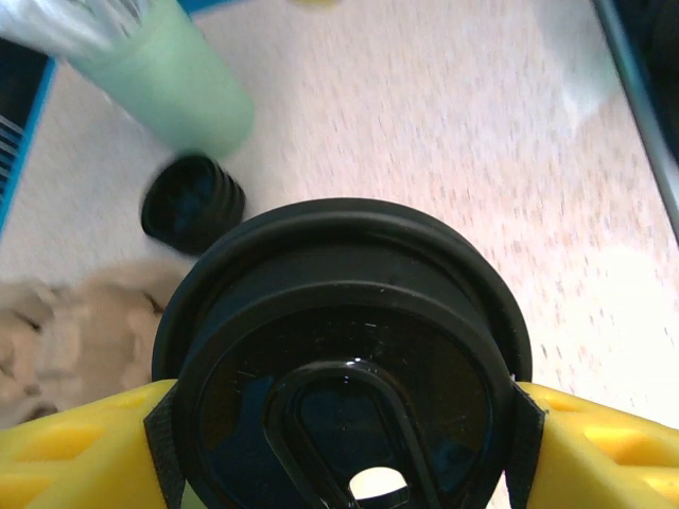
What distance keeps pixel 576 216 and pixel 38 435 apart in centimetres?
33.9

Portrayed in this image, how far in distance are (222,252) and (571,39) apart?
16.12 inches

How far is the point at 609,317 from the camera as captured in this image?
0.280m

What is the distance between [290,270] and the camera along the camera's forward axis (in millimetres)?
81

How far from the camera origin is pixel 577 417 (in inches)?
2.85

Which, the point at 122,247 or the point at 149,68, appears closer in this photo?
the point at 149,68

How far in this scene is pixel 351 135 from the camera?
0.405 m

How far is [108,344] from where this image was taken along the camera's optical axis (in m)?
0.286

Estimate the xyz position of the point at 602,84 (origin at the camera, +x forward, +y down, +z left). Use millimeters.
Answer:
(342, -142, -220)

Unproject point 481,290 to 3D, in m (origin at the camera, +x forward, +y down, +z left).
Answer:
(0.094, 0.008, -0.032)

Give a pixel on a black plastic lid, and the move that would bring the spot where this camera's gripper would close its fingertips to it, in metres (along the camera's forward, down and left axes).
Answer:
(345,362), offset (-0.013, -0.013, 0.000)

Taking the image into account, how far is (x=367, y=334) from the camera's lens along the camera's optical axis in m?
0.080

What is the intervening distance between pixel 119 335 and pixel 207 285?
244mm

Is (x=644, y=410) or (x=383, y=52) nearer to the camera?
(x=644, y=410)

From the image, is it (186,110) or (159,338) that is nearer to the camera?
(159,338)

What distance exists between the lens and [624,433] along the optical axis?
0.225 feet

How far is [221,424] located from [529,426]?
61mm

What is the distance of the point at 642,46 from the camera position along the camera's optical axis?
0.338 meters
